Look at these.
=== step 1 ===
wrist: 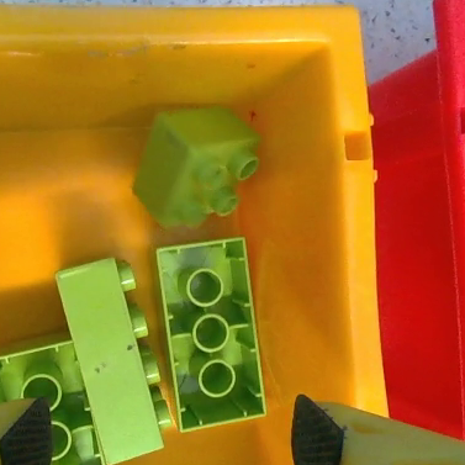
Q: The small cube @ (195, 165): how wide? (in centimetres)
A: I'd put it at 3.9 centimetres.
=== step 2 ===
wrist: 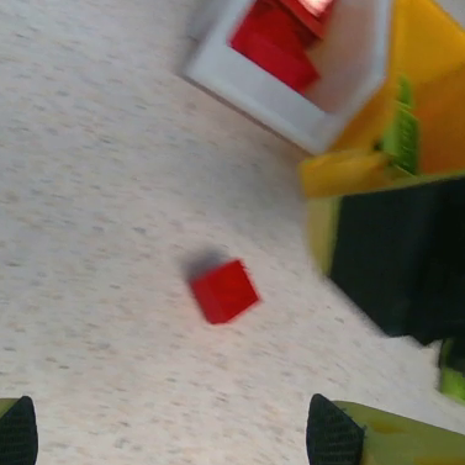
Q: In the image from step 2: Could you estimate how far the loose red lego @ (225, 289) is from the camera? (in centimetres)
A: Roughly 29.7 centimetres from the viewpoint.
